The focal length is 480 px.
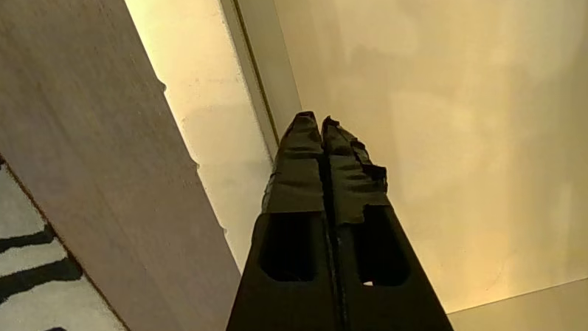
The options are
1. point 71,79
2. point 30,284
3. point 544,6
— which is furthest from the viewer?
point 30,284

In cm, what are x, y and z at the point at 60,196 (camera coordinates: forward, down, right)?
(58.3, 3.9, -29.4)

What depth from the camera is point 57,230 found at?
60.8 cm

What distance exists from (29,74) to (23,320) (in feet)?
1.27

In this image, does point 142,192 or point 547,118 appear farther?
point 142,192

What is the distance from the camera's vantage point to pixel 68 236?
2.023ft

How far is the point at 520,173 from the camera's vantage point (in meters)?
0.26

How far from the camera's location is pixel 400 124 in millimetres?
236

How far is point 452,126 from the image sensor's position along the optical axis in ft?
0.78

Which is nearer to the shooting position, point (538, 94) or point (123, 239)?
point (538, 94)

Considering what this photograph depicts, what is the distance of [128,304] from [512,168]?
1.993 feet

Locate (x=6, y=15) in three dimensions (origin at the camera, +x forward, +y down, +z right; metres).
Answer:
(0.465, -0.152, -0.294)

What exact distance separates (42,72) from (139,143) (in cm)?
13.1

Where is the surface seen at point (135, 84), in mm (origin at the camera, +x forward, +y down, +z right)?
(524, -91, -179)

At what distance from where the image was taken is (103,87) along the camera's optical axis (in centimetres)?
52.0

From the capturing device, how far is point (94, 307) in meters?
0.69

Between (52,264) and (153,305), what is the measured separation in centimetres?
15.7

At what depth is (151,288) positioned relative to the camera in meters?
0.69

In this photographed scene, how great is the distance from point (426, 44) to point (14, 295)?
67.2cm

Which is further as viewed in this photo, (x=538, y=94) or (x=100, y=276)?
(x=100, y=276)

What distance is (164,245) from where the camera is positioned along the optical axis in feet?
2.13

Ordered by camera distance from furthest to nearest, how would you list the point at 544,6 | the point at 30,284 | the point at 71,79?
the point at 30,284
the point at 71,79
the point at 544,6

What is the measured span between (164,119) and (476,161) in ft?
1.30
